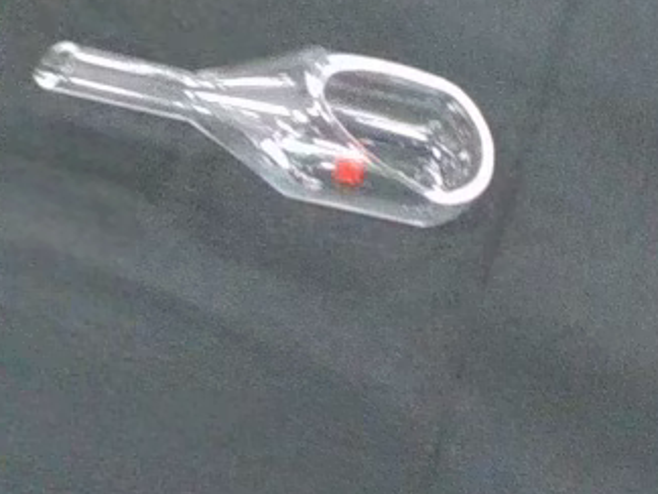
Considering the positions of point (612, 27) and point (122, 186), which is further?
point (612, 27)

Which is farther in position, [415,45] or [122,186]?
[415,45]

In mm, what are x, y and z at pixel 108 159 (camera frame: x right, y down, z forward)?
(-52, -21, 295)

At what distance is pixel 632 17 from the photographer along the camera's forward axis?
1.126 feet

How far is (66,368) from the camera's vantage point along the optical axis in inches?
10.61

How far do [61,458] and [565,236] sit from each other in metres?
0.131

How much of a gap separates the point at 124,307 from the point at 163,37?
0.075 metres

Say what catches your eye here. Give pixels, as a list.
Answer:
- clear scoop (297,131)

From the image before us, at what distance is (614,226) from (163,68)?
11.8cm

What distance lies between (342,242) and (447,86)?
0.046 metres

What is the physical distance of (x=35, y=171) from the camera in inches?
11.41

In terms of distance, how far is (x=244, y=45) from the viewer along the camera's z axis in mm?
316

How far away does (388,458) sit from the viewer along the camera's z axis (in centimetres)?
27.2

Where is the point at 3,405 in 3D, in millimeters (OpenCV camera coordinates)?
(-67, 33, 264)

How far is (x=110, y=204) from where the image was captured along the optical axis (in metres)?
0.289

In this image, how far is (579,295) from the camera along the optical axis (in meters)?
0.299

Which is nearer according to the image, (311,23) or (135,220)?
(135,220)

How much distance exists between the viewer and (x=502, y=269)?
29.9cm
